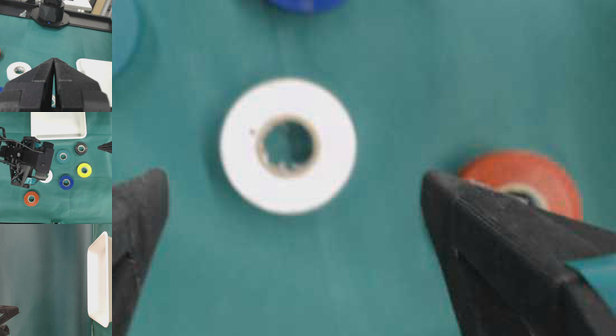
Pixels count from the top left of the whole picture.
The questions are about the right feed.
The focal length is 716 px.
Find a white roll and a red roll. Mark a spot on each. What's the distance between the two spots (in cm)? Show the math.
White roll: at (287, 147), depth ≈ 42.9 cm
Red roll: at (520, 178), depth ≈ 41.1 cm
Gap in the image plane ≈ 13.5 cm
Depth gap = 42.9 - 41.1 = 1.8 cm
Straight-line distance = sqrt(gap in the image plane^2 + depth gap^2) = sqrt(13.5^2 + 1.8^2) = 13.6 cm
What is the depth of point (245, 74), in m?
0.426
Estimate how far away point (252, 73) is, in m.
0.426
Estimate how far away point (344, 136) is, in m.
0.411
